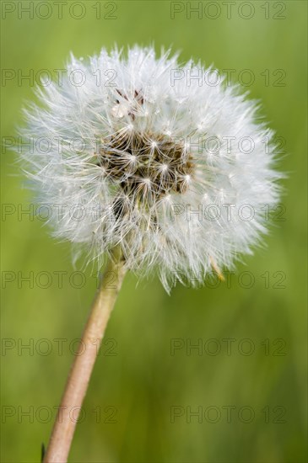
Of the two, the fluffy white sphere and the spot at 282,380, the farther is the spot at 282,380.
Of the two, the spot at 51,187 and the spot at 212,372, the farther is the spot at 212,372.
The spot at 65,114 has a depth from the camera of 16.8 cm.
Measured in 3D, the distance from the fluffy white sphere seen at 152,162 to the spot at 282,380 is 7.4 cm.
